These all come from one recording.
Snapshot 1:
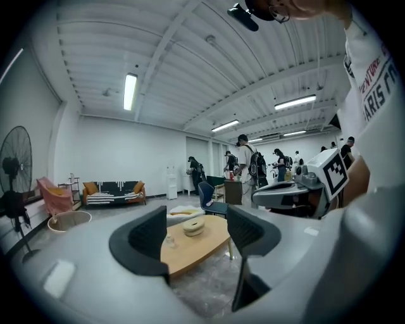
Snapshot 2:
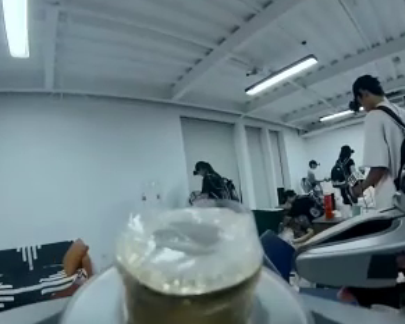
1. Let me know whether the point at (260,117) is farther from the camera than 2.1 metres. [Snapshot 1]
yes
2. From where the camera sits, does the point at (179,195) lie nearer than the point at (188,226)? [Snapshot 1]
no
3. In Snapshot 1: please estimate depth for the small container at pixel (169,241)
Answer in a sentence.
In camera coordinates, the small container at pixel (169,241) has a depth of 0.59 metres.
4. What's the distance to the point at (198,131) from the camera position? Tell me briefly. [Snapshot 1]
The scene depth at the point at (198,131) is 4.58 metres.
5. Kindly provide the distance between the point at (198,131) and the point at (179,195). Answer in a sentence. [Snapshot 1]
Going straight from the point at (198,131) to the point at (179,195) covers 3.07 metres.
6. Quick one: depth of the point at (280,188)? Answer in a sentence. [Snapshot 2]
Relative to the camera, the point at (280,188) sits at a depth of 5.28 metres.
